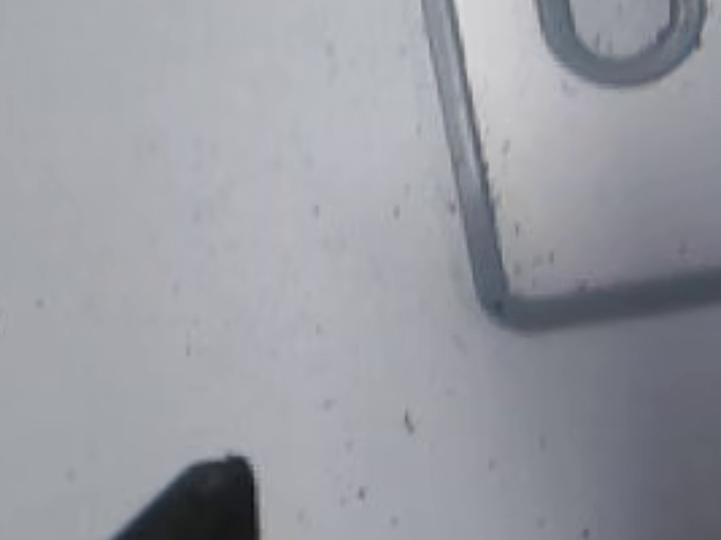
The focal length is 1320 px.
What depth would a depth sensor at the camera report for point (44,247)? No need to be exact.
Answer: about 34 cm
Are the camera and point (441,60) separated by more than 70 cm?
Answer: nope
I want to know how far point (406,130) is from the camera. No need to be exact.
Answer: about 33 cm
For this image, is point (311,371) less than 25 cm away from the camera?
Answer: nope
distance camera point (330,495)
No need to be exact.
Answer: about 34 cm
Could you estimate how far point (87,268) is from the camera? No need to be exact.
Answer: about 34 cm
